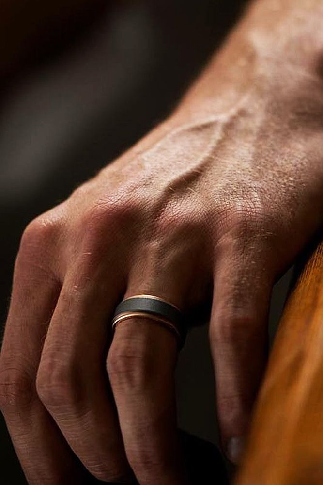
### What's the distance between the ring at pixel (152, 313) and the spot at pixel (51, 294)? Answer in centimeters. Just the number.
5.3

### Along the viewing direction, how far away is the ring at pixel (152, 313)? Answer in centimeters. Just the number.
41.4

### What distance separates the spot at pixel (319, 86) from the camera? Answer in centimeters. Just the number.
56.6

### Judge whether the spot at pixel (322, 158) lies more than 100 centimetres away from the camera. Return a boolean.
False

### What is the distance between the camera and the spot at pixel (51, 294)? Answer in centimeters. Just the number.
45.3

### How far away from the viewer does the spot at pixel (64, 244) sit? Answer in centimeters. Just the number.
46.1

### Can you measure the spot at pixel (319, 86) to the spot at pixel (322, 158)? Answer in centimeters. Just the number.
8.2

